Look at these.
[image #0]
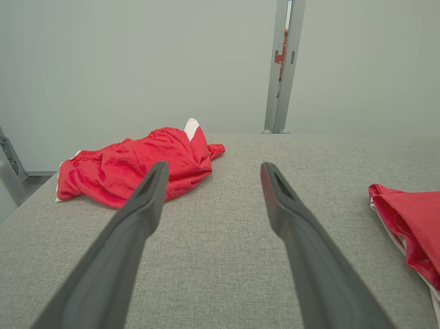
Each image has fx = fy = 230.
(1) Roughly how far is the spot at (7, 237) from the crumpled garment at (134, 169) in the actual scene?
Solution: 17.1 cm
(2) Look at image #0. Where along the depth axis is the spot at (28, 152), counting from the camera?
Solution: 81.8 cm
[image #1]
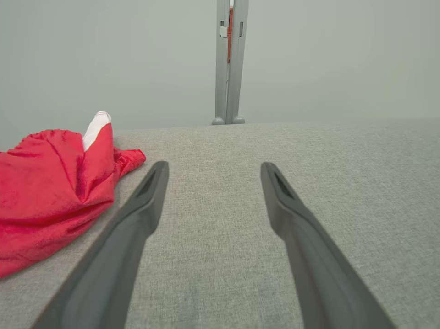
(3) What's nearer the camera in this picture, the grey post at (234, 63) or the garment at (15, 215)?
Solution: the garment
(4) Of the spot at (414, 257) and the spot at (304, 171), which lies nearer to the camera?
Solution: the spot at (414, 257)
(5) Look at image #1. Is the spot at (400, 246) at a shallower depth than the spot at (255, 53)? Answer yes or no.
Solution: yes
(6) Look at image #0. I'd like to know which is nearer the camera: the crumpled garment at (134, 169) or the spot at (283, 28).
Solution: the crumpled garment at (134, 169)
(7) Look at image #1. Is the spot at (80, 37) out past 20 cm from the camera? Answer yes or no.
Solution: yes
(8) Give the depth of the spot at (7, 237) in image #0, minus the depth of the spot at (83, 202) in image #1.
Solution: 8.2 cm
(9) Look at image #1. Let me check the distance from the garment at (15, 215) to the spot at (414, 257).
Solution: 31.2 cm
